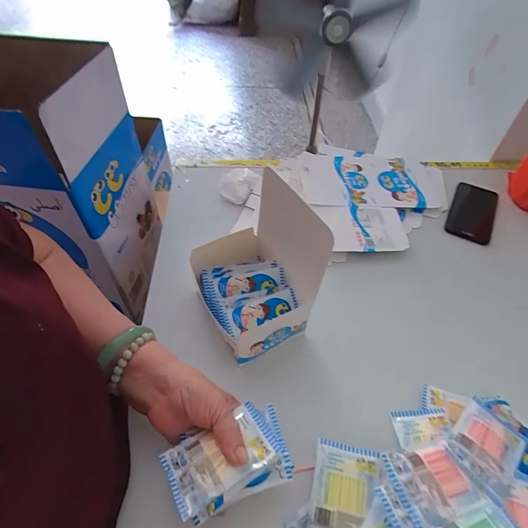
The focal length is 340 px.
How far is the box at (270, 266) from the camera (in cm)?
42.5
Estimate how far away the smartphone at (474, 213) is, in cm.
65.2
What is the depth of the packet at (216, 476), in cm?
33.9
